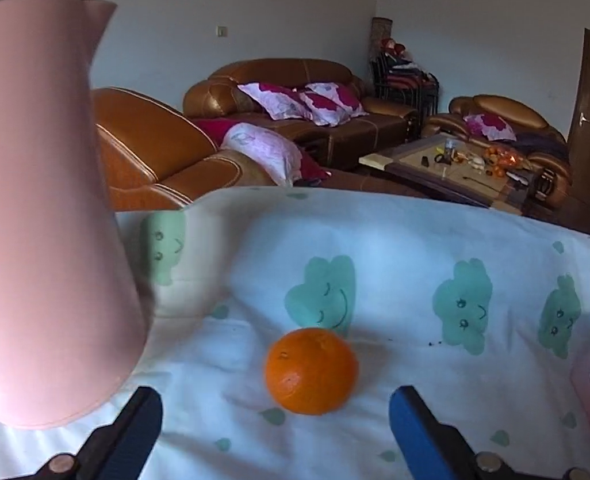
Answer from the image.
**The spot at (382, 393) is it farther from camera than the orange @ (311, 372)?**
Yes

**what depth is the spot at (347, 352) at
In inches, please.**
Its depth is about 6.6 in.

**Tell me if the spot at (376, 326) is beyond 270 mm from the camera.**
No

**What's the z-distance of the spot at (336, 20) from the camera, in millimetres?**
That's 3320 mm.

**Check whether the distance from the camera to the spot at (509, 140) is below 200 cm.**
No

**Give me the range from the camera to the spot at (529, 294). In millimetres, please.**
Depth: 213 mm.

